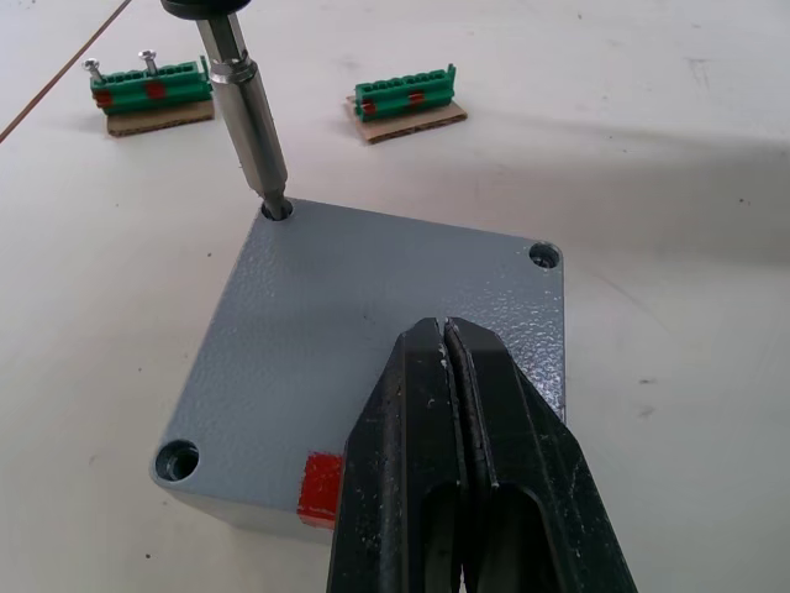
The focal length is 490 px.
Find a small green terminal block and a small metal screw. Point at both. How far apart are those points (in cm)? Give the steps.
Small green terminal block: pixel (412, 93), depth ≈ 21.9 cm
Small metal screw: pixel (146, 54), depth ≈ 19.5 cm
Offset in the image plane ≈ 10.9 cm
Depth offset = 21.9 - 19.5 = 2.4 cm
Straight-line distance = sqrt(offset in the image plane^2 + depth offset^2) = sqrt(10.9^2 + 2.4^2) = 11.2 cm
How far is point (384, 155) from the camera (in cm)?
21.4
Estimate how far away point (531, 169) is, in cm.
21.8
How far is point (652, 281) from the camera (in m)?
0.19
